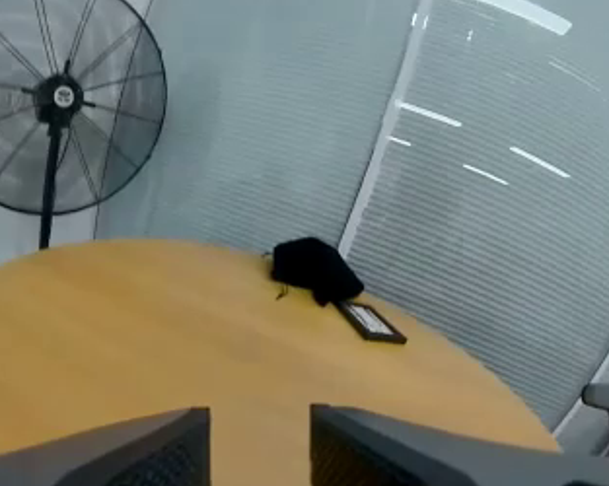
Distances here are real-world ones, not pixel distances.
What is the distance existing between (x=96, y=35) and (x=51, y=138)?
36.1 centimetres

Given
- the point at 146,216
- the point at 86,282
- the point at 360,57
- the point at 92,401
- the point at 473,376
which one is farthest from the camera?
the point at 146,216

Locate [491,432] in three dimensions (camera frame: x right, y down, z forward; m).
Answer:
(0.306, 0.291, 0.377)

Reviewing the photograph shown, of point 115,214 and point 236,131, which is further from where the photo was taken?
point 115,214

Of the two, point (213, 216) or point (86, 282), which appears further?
point (213, 216)

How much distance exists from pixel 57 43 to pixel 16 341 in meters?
0.93

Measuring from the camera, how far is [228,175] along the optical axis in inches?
39.18

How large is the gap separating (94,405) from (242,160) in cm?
90.1

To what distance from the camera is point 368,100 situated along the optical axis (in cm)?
87.9

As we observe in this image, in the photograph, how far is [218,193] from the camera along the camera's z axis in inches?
39.77

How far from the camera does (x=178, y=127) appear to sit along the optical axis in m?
1.01

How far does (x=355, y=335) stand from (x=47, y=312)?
499 millimetres

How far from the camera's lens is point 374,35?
2.777 feet

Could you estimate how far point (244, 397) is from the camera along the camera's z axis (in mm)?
280

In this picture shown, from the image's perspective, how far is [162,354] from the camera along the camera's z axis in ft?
0.95

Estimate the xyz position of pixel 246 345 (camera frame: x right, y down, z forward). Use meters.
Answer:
(-0.079, 0.141, 0.381)

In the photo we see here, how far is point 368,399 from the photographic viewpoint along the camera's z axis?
35.9 centimetres

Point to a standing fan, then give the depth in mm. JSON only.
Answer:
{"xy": [51, 102], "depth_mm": 660}
